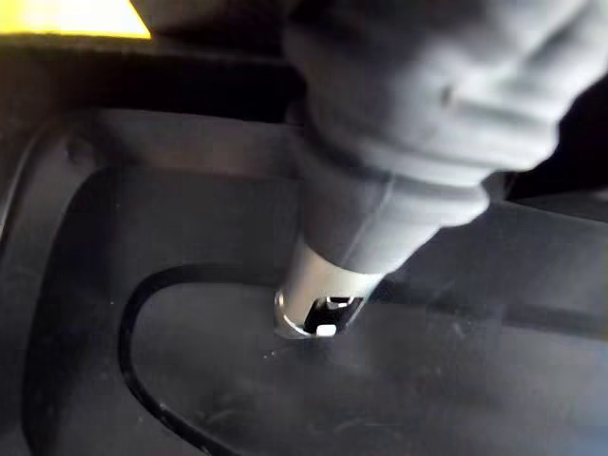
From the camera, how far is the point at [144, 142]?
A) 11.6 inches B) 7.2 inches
B
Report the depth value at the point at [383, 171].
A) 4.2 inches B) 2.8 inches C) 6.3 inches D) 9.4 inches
B
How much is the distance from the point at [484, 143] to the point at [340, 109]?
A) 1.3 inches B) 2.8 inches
A
